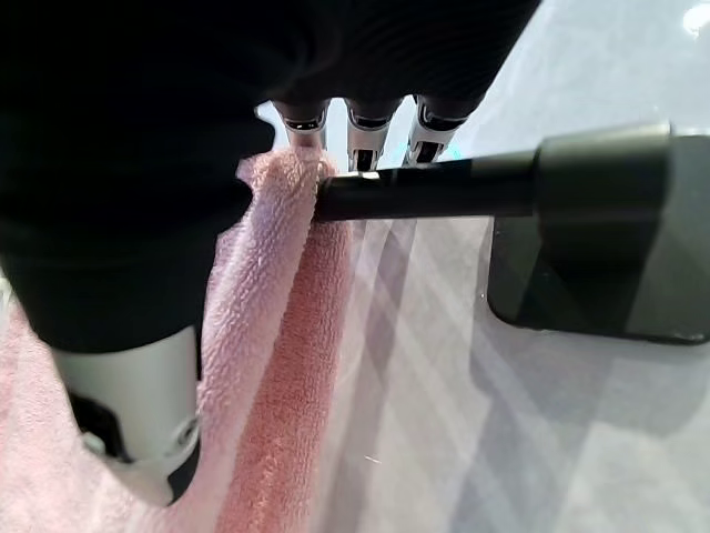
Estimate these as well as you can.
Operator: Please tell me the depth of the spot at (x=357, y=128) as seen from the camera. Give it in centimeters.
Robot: 12.4 centimeters
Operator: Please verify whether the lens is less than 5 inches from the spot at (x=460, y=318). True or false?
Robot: false
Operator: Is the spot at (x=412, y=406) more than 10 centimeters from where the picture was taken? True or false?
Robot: true
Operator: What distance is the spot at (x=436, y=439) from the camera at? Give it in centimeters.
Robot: 15.7 centimeters
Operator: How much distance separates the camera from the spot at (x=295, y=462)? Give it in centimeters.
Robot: 15.8 centimeters
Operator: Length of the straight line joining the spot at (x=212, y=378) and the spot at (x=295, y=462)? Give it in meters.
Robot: 0.067 meters
